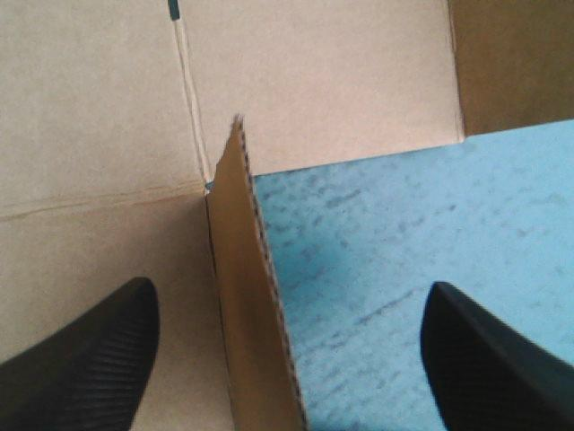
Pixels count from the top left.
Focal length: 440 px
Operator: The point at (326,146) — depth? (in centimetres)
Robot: The camera is 17.8 cm from the point at (326,146).
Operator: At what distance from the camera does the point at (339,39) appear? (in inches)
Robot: About 7.0 in.
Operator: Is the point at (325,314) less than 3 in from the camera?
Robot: no
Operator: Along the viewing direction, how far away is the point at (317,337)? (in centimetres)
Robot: The point at (317,337) sits about 17.9 cm away.
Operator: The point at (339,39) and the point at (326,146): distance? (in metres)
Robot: approx 0.043 m
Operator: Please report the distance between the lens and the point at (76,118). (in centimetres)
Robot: About 16.4 cm from the camera.
